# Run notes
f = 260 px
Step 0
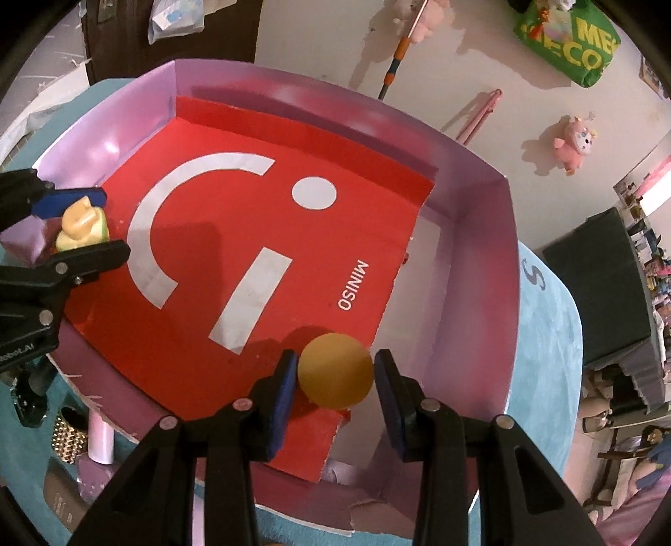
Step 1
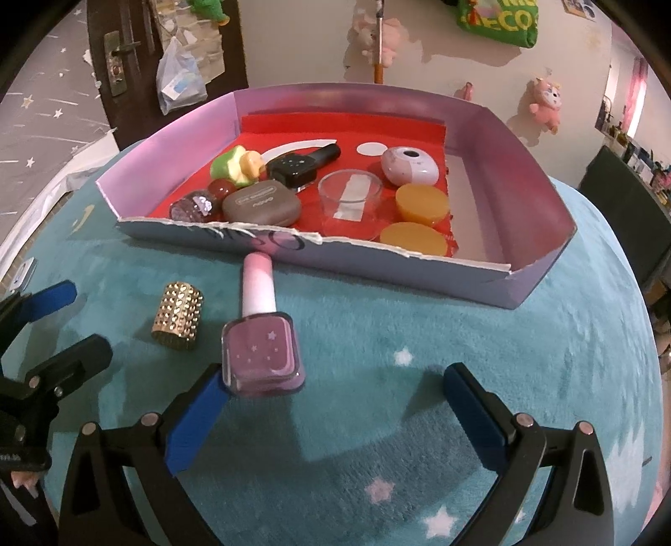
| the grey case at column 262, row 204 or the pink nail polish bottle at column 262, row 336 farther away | The grey case |
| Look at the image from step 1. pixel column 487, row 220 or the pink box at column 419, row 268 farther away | Pixel column 487, row 220 |
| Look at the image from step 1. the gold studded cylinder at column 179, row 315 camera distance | 4.4 in |
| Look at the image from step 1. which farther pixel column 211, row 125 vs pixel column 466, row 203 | Pixel column 211, row 125 |
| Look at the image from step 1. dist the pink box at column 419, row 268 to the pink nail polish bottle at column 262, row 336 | 3.0 in |
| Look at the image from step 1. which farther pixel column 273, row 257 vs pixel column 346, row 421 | Pixel column 273, row 257 |
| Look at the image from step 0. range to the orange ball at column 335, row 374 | 4.3 in |
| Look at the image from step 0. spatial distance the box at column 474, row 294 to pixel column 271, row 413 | 5.1 in |
